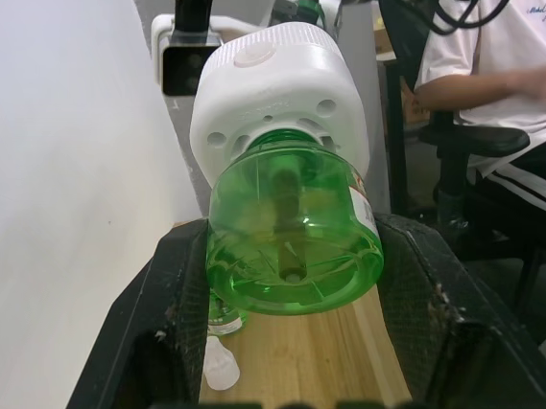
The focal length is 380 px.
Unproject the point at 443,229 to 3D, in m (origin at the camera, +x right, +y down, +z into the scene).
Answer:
(0.410, 0.060, 0.922)

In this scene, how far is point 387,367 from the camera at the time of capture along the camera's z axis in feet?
1.03

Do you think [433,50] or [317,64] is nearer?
[317,64]

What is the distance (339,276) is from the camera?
3.52 inches

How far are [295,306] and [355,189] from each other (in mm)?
33

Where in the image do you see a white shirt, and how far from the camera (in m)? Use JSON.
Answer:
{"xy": [516, 43], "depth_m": 0.868}

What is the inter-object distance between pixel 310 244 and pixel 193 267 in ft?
0.08

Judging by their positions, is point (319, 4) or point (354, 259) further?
point (319, 4)

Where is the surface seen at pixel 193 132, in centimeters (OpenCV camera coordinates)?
(-2.5, -2.2, 11.6)

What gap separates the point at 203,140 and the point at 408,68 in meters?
0.91

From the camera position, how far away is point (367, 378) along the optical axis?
1.005 ft

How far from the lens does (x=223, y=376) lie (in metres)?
0.32

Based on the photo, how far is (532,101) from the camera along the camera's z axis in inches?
34.62

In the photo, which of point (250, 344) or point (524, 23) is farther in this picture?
point (524, 23)

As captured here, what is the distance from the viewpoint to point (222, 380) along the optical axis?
0.32m

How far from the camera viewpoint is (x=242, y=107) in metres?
0.11

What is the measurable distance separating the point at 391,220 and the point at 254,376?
28.7cm

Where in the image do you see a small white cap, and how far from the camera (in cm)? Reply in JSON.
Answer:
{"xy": [220, 370], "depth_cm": 31.4}

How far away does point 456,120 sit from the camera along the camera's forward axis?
0.91 m
